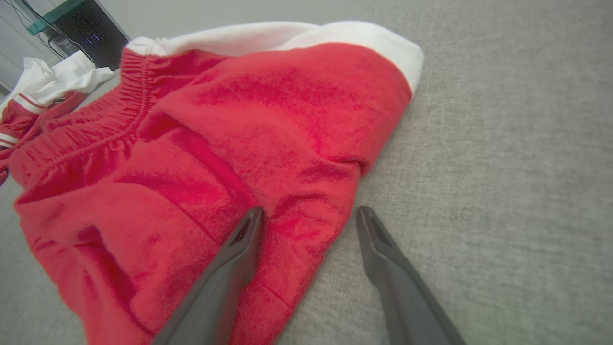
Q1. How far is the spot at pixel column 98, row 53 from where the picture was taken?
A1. 166.4 cm

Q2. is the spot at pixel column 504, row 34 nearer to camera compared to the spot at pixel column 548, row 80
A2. No

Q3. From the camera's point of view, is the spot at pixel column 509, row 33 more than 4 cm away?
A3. Yes

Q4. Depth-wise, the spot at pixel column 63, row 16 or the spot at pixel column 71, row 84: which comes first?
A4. The spot at pixel column 71, row 84

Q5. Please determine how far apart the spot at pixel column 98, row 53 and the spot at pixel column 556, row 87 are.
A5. 246.1 cm

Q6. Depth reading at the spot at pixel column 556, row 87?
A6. 8.4 cm

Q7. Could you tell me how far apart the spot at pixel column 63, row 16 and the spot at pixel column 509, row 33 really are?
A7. 235.8 cm

